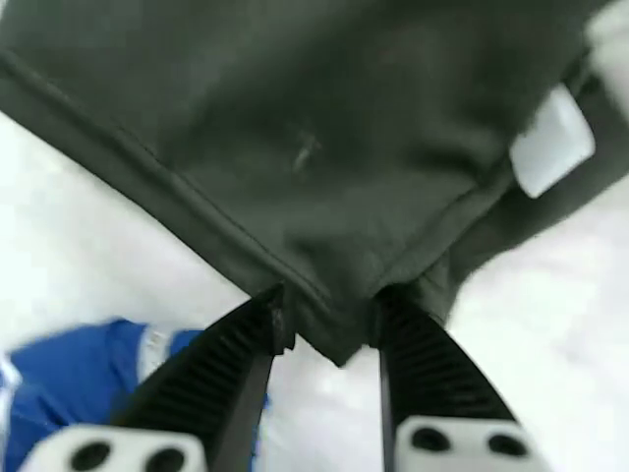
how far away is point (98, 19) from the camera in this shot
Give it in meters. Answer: 0.142
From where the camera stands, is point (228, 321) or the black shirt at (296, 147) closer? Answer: point (228, 321)
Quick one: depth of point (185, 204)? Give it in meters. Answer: 0.158
